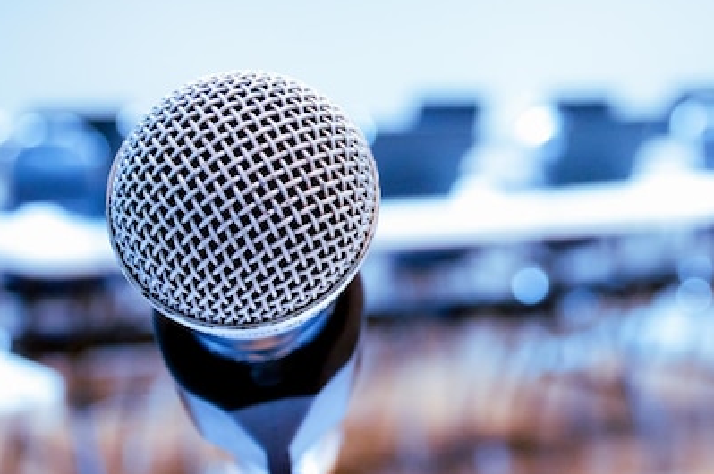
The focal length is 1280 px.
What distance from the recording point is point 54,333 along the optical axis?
3.51m

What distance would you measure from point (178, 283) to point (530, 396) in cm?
462

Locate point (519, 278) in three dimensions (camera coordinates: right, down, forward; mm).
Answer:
(626, 158, 4886)

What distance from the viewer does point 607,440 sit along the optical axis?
4.27m

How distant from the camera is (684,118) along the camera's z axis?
6607mm

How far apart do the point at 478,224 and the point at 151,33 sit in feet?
13.4

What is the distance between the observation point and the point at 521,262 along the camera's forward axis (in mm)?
5978

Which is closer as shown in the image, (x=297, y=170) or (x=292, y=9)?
(x=297, y=170)

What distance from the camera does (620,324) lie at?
16.1 ft

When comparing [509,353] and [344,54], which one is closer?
[509,353]

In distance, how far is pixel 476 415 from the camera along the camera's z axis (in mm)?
4705

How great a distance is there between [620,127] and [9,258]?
2.10 meters

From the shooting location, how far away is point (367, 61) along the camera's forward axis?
7668mm

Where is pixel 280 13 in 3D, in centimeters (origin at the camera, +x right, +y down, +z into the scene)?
(-44, -129, 744)

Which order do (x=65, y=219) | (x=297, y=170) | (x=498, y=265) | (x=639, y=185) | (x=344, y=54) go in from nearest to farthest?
(x=297, y=170)
(x=65, y=219)
(x=639, y=185)
(x=498, y=265)
(x=344, y=54)

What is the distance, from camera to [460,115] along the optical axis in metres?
6.15

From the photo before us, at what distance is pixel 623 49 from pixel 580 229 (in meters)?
5.33

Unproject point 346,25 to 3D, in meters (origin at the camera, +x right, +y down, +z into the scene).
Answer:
(-0.06, -1.25, 7.62)

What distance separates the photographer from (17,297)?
415 cm

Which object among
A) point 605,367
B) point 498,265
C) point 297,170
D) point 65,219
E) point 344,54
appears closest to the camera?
point 297,170

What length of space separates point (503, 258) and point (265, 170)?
238 inches

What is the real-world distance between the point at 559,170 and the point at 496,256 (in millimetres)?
2114

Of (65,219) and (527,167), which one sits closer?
(65,219)
